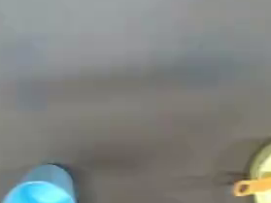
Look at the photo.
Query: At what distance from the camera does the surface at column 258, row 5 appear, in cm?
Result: That's 45.0 centimetres.
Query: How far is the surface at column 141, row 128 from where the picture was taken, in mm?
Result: Looks like 459 millimetres.
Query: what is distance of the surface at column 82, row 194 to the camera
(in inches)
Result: Depth: 18.3 inches.
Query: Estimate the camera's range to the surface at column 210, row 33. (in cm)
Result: The camera is 44.9 centimetres from the surface at column 210, row 33.
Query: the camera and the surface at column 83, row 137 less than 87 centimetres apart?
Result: yes
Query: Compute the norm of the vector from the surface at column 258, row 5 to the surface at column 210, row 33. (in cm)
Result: Estimated: 6.4 centimetres.
